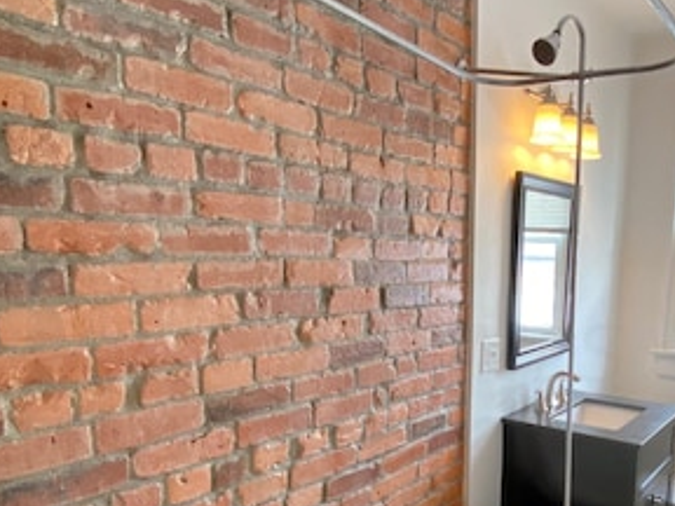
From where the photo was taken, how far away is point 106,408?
1.15 meters

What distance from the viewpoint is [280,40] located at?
145cm

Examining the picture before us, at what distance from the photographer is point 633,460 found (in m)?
1.78

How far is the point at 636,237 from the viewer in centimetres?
293

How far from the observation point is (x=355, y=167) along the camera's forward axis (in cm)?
162

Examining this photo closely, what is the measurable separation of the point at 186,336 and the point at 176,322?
0.11ft

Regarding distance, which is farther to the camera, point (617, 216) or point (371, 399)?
point (617, 216)

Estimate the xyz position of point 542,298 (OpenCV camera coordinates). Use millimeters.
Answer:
(825, 184, 2286)

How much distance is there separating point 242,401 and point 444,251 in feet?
2.72

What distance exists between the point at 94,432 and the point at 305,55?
3.01 ft

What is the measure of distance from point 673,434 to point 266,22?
2021mm

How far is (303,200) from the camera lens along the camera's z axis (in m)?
1.49

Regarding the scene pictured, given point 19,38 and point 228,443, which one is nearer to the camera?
point 19,38

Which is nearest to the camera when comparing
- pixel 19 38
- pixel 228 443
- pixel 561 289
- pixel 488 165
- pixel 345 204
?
pixel 19 38

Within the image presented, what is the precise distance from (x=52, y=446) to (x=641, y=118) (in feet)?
9.53

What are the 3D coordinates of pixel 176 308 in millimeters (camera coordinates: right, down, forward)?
(-289, 119, 1249)

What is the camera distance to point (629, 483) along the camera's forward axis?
1785 millimetres

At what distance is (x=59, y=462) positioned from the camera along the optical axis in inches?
42.8

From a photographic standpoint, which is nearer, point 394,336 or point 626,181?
point 394,336

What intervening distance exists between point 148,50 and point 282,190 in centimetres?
36

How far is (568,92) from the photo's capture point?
93.8 inches

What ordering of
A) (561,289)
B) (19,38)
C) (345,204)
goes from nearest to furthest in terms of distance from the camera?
1. (19,38)
2. (345,204)
3. (561,289)

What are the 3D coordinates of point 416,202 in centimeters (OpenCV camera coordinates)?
(25, -14, 179)
